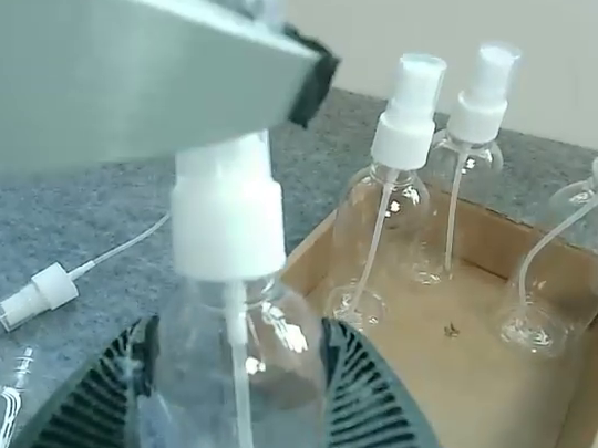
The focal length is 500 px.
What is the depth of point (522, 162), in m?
0.388
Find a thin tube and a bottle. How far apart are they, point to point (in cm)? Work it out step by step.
Thin tube: at (392, 173), depth ≈ 20.9 cm
Bottle: at (384, 206), depth ≈ 21.8 cm
Offset in the image plane ≈ 1.3 cm
Depth offset = 21.8 - 20.9 = 0.9 cm
Distance = sqrt(offset in the image plane^2 + depth offset^2) = sqrt(1.3^2 + 0.9^2) = 1.6 cm
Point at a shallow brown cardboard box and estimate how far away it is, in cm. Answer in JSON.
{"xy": [513, 417], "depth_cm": 23.9}
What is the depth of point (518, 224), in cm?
28.3
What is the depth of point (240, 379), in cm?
10.5
